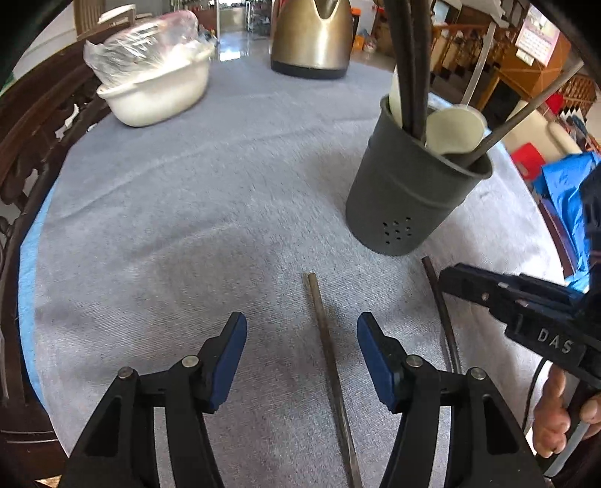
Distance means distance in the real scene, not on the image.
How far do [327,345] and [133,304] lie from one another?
0.143m

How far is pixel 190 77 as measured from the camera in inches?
7.97

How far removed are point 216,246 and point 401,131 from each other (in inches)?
5.64

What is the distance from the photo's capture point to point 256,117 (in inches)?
9.74

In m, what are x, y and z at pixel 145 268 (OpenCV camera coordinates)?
(-0.119, 0.008, 0.149)

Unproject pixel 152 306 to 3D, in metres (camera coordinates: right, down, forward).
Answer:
(-0.104, 0.034, 0.138)

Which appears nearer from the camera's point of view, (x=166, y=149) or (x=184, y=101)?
(x=166, y=149)

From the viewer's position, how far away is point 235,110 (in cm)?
25.3

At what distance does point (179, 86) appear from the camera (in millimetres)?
201

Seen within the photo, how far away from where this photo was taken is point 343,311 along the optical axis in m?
0.153

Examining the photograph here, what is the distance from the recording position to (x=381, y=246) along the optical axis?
0.167 m

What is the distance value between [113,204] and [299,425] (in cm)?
25.1

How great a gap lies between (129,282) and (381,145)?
19.8 centimetres

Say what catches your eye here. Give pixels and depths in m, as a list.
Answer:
- counter (188, 225): 0.169 m
- chopstick (330, 360): 0.137 m

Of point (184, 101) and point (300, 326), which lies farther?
point (184, 101)

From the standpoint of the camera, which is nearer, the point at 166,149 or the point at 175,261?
the point at 175,261

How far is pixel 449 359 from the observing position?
142mm

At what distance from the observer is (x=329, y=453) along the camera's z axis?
10.8 cm
